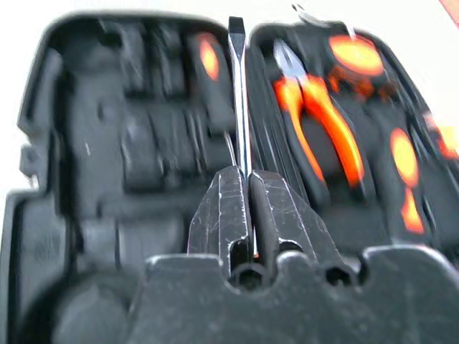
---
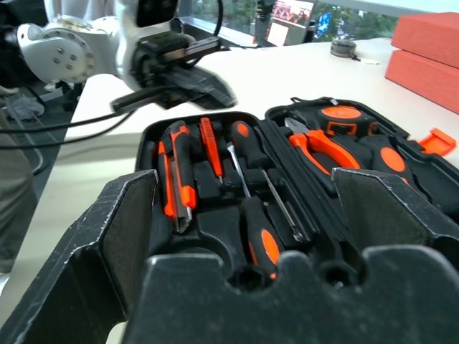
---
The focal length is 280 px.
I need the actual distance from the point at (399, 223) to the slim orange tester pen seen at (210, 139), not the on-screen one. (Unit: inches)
roughly 10.0 inches
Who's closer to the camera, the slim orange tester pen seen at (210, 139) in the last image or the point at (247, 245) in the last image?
Going with the point at (247, 245) in the last image.
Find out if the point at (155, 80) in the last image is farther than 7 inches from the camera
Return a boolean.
true
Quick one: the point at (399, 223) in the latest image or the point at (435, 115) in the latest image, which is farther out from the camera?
Farther: the point at (435, 115) in the latest image
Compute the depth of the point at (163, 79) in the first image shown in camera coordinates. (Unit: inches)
7.9 inches or so.
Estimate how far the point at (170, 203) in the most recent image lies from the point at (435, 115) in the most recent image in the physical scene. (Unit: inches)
My estimate is 18.6 inches.
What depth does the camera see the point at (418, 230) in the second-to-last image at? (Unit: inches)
The point at (418, 230) in the second-to-last image sits about 7.0 inches away.
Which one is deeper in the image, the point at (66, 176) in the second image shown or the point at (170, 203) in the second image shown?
The point at (66, 176) in the second image shown.
